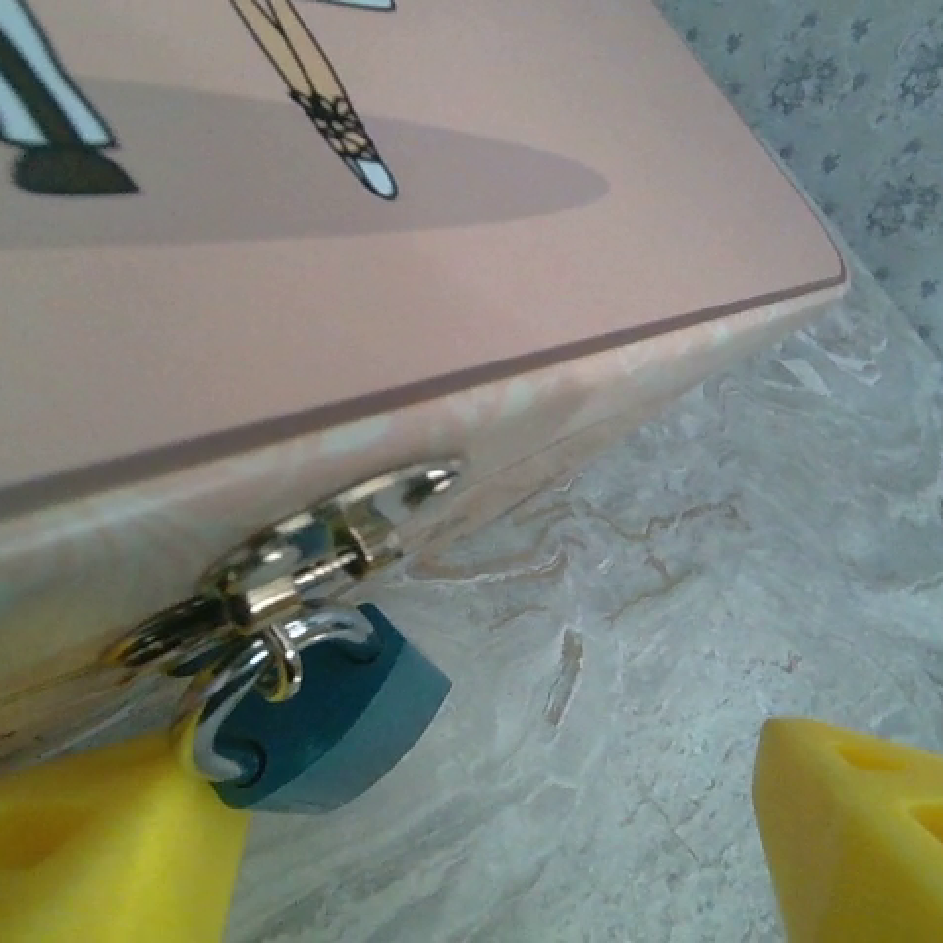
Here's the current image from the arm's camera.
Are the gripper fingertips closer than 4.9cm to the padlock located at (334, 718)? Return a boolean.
true

